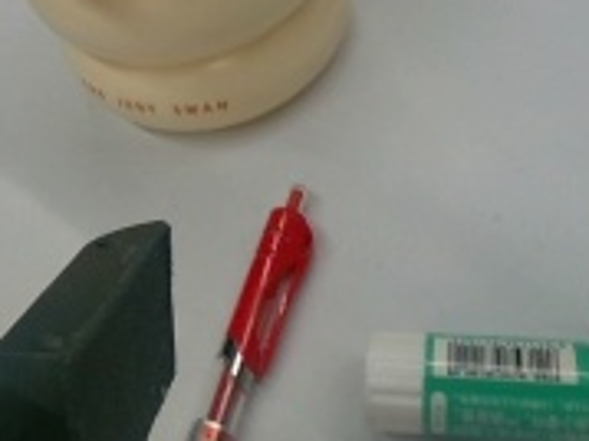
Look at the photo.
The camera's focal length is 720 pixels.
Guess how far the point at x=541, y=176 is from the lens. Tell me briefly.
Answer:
The point at x=541, y=176 sits about 21.4cm away.
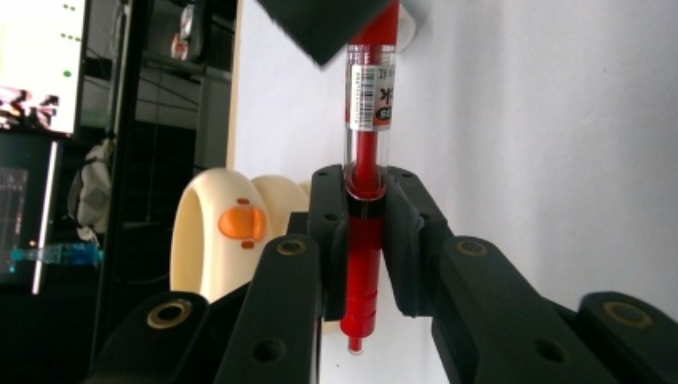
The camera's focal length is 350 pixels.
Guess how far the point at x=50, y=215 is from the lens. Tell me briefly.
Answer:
The point at x=50, y=215 sits about 124.1cm away.
